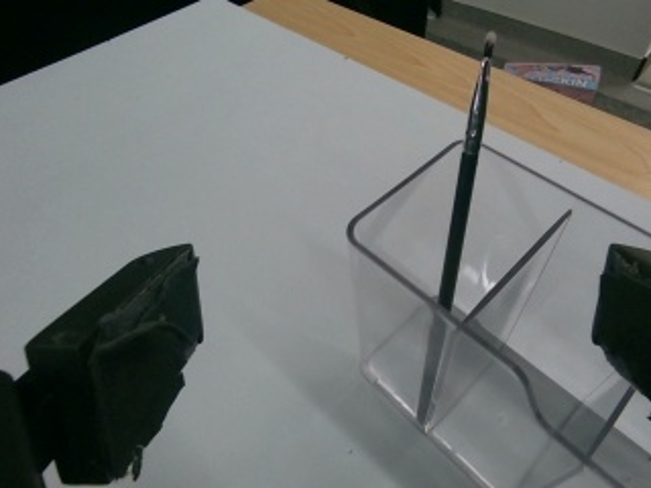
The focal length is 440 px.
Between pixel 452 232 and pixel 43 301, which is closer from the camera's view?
pixel 452 232

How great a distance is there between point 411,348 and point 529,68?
4.632 feet

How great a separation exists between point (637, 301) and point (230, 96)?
0.334 m

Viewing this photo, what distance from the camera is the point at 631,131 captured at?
1.061 feet

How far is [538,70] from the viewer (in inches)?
50.49

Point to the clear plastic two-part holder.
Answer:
(403, 336)

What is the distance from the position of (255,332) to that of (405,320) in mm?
114

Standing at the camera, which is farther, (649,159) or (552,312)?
(649,159)

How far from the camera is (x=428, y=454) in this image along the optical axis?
0.182m

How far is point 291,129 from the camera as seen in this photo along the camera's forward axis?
32.3cm

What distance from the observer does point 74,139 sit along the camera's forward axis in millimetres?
338

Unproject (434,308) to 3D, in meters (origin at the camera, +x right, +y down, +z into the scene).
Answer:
(0.028, 0.016, 0.111)

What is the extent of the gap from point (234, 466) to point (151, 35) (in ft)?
1.302

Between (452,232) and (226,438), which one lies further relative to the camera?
(226,438)

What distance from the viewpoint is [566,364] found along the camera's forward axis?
19.7 cm

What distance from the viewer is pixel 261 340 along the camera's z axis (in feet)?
0.730

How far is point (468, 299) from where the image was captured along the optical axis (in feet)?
0.705

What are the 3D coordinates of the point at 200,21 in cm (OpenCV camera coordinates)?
(-12.1, -21.7, 43.7)
